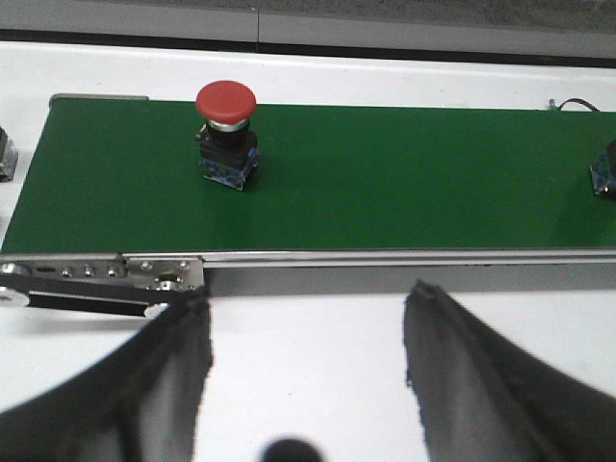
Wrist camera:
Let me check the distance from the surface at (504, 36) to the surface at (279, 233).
approximately 404 millimetres
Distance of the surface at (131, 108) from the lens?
approximately 389 millimetres
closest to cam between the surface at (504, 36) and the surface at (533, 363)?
the surface at (533, 363)
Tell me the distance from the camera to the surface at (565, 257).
approximately 356 millimetres
